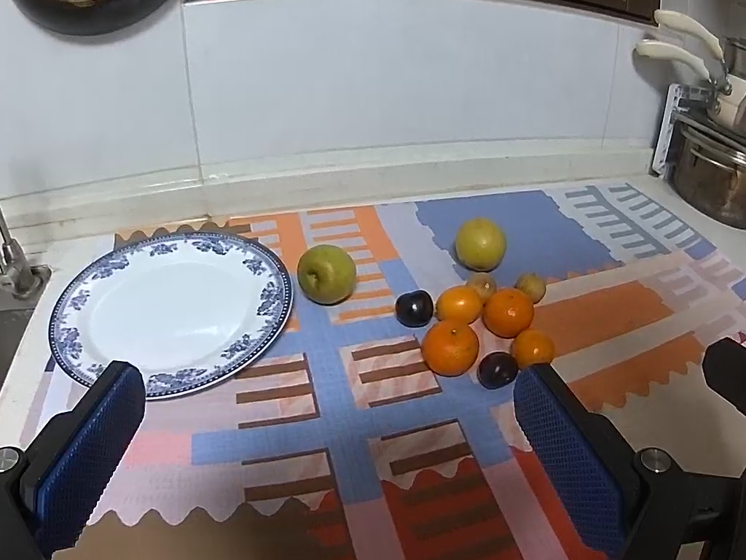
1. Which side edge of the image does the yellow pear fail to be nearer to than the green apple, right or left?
left
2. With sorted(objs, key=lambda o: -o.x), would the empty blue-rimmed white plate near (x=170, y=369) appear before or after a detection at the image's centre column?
after
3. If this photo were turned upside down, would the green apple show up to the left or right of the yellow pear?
right
